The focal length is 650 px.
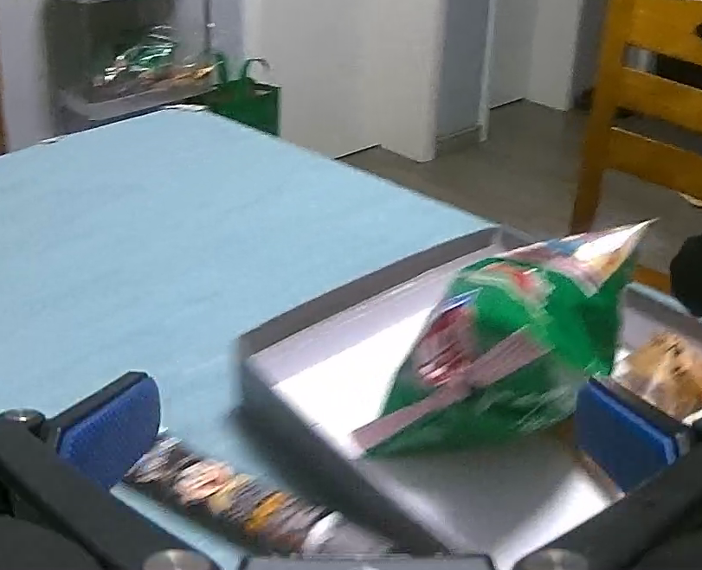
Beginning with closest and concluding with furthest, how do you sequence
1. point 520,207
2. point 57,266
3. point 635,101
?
1. point 57,266
2. point 635,101
3. point 520,207

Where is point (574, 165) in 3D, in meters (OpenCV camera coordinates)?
(1.025, -0.537, 2.791)

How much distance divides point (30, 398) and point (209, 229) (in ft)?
0.660

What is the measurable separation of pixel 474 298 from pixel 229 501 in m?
0.127

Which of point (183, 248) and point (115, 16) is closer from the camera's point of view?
point (183, 248)

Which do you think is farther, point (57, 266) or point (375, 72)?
point (375, 72)

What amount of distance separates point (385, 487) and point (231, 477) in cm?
7.1

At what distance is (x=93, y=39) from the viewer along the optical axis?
134.3 centimetres

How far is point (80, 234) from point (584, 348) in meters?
0.364

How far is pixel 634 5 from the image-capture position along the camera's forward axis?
985 millimetres

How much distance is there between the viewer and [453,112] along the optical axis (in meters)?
2.761

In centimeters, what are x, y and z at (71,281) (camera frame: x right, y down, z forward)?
(-18.6, 0.0, 40.0)

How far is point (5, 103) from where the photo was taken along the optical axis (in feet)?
4.452

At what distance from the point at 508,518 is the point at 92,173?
461 mm

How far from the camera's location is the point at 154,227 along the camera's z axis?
46.6 centimetres

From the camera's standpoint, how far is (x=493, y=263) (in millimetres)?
283

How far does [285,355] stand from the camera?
1.046 ft

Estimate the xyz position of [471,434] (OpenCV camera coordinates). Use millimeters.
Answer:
(50, 63, 263)

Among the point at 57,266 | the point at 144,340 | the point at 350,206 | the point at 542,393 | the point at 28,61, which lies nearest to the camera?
the point at 542,393

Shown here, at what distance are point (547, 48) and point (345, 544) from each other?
12.583 ft

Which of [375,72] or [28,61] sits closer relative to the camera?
[28,61]

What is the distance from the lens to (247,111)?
171.2 cm

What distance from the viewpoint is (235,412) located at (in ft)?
1.022
